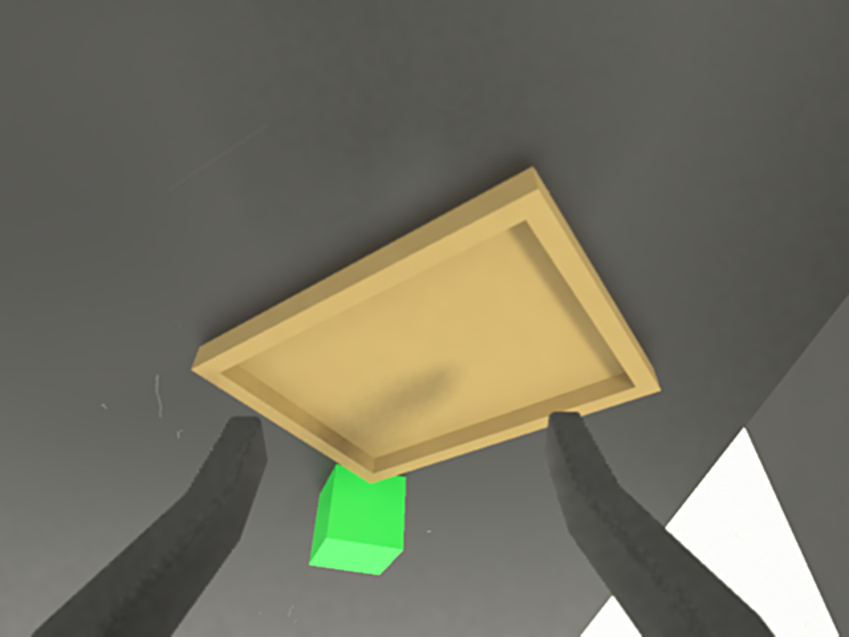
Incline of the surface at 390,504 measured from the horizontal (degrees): 90
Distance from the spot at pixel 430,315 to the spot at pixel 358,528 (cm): 13.1
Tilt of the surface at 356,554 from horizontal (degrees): 0
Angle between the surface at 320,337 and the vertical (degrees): 90
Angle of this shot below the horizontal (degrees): 43
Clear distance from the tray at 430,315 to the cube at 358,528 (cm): 0.8
